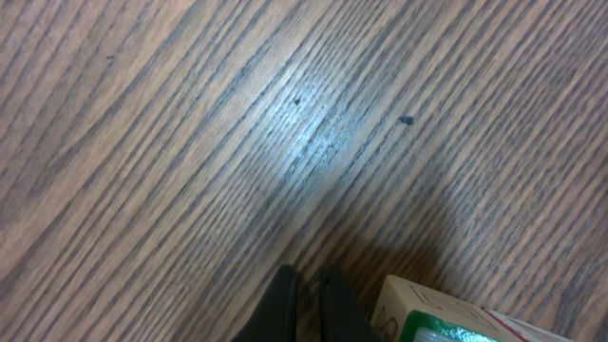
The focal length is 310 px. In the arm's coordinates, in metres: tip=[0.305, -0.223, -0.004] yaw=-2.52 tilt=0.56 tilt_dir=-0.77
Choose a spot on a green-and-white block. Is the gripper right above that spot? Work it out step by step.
Green-and-white block: at (446, 318)
Where the gripper would land: (304, 277)
Error right in the image ≈ 0.035 m
Error up in the image ≈ -0.001 m
Image right, in the arm's axes = (cos(yaw), sin(yaw)) = (cos(-2.52), sin(-2.52)) = (-0.813, -0.582)
Image up, in the arm's axes = (-sin(yaw), cos(yaw)) = (0.582, -0.813)
Move = error right · image right + error up · image up = 0.035 · (-0.813, -0.582) + (-0.001) · (0.582, -0.813) = (-0.029, -0.020) m
Target = tip + move = (0.305, -0.223) + (-0.029, -0.020) = (0.276, -0.243) m
Length of the move = √((-0.029)² + (-0.020)²) = 0.035 m
Lined up (within 0.02 m)? 0.035 ≥ 0.02, so no
